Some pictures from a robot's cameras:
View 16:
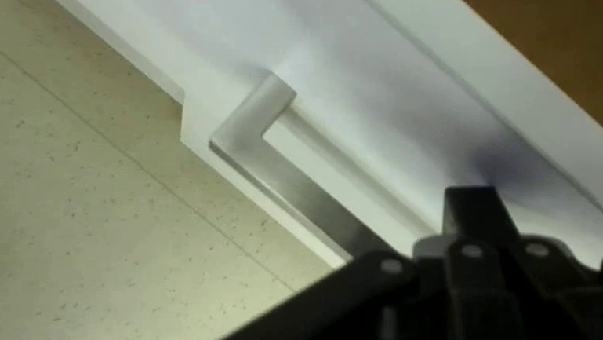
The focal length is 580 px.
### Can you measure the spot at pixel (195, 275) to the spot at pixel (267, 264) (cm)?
11.2 cm

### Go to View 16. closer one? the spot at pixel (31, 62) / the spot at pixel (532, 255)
the spot at pixel (532, 255)

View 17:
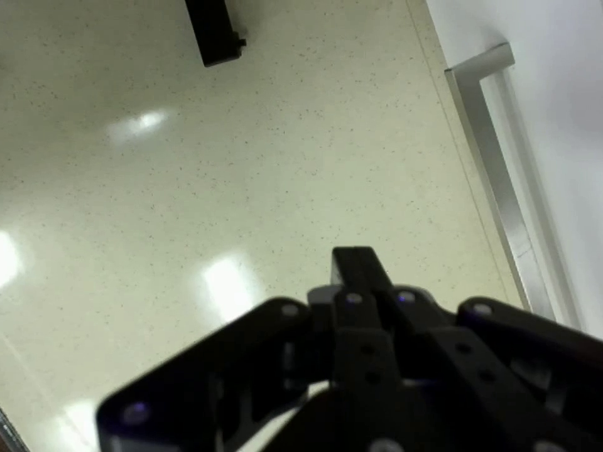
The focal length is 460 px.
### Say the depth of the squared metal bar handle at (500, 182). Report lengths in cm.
30.4 cm

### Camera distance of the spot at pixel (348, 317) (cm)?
11.8 cm

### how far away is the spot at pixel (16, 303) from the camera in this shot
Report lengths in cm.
96.1 cm

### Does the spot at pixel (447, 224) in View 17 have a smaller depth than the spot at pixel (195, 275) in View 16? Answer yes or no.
no

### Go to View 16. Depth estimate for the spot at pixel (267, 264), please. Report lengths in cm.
93.4 cm

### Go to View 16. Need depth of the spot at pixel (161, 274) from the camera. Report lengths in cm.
89.0 cm

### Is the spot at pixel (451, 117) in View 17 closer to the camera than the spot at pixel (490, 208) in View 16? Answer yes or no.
no

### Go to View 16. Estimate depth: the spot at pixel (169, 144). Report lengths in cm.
93.7 cm

